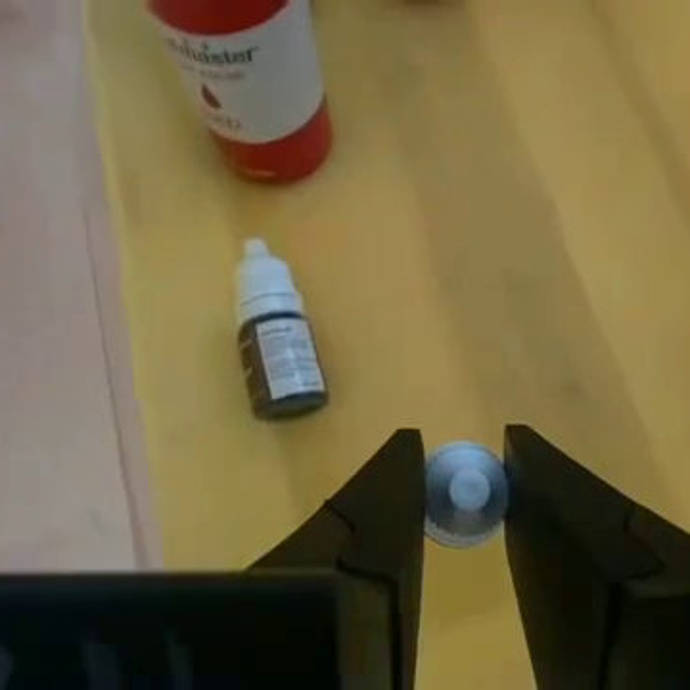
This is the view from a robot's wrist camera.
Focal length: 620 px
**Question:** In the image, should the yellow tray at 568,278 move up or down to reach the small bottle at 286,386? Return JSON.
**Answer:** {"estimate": "down"}

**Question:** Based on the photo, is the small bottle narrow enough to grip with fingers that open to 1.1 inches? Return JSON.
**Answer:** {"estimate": true}

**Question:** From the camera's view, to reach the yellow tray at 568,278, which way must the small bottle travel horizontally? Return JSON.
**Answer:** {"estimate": "right"}

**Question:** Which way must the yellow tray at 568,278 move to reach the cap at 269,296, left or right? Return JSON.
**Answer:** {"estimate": "left"}

